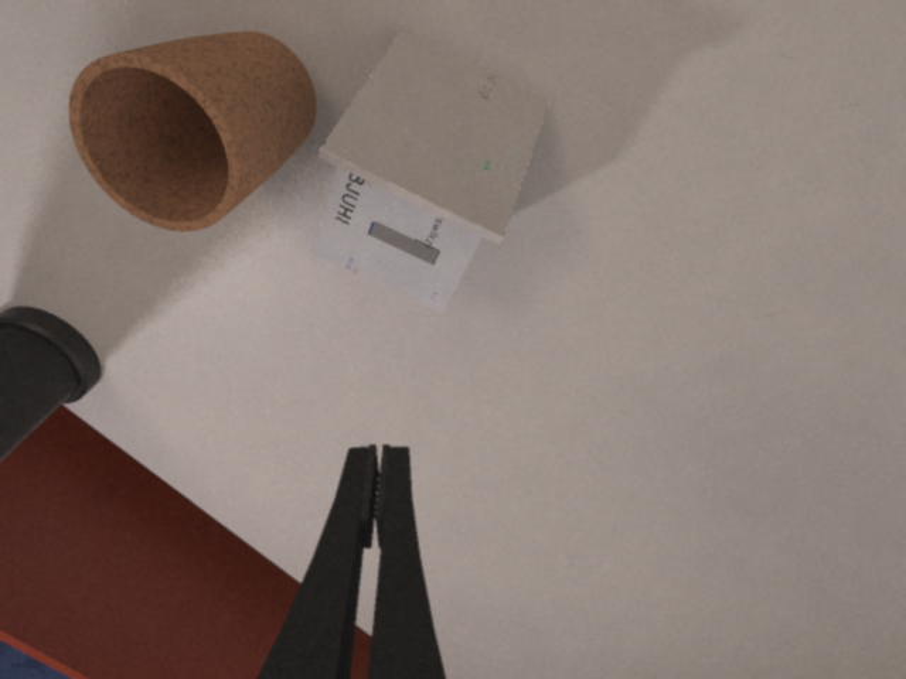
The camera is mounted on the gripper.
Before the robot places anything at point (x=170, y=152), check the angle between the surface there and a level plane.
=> 88°
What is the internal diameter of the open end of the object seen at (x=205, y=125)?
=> 2.6 inches
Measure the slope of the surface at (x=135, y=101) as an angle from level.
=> 89°
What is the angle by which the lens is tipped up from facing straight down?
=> 36°
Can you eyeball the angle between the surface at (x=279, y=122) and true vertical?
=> 2°
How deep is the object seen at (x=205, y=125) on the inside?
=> 3.9 inches
